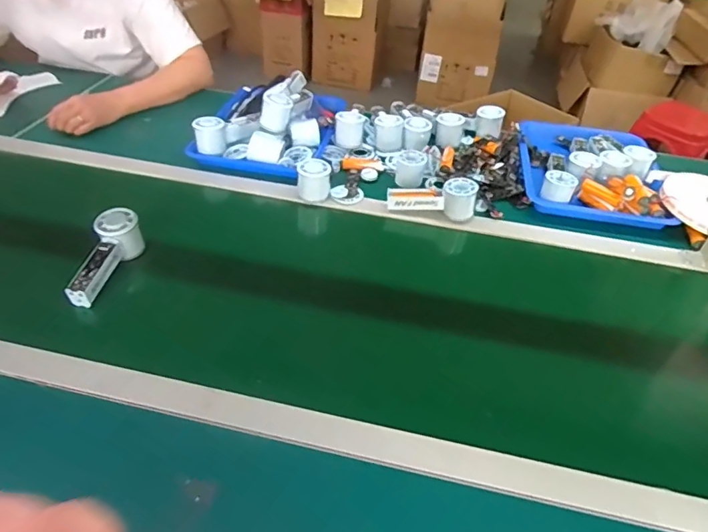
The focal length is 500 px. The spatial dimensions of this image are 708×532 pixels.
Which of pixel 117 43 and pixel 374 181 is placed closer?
pixel 374 181

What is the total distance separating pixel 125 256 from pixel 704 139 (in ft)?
7.03

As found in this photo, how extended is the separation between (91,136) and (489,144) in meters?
0.83

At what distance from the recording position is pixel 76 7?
114.2 cm

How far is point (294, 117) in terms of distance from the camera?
3.362 feet

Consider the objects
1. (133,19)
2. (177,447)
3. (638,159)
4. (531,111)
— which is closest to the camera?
(177,447)

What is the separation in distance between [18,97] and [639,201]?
4.135 ft

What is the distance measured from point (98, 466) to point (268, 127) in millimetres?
670

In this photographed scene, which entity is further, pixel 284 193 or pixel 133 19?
pixel 133 19

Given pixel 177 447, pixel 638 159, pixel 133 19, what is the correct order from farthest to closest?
1. pixel 133 19
2. pixel 638 159
3. pixel 177 447

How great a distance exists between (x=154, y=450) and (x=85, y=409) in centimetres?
9.8

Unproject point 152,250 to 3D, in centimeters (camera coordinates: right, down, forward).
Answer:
(-30.8, -2.4, 76.4)

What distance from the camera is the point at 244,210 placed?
97.6cm

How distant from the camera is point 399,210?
2.852 feet

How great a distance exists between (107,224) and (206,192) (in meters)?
0.32

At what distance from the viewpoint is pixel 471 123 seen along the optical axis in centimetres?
106.4

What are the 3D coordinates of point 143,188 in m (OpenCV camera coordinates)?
(-0.407, -0.150, 0.968)

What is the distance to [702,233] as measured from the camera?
0.82 metres

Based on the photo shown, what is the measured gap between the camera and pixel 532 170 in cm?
95.5

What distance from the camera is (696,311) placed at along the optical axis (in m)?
0.83

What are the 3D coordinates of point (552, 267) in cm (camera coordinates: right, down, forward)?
(34.9, 0.3, 87.8)

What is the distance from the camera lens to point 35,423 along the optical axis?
20.33 inches

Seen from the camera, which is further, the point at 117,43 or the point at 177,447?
the point at 117,43
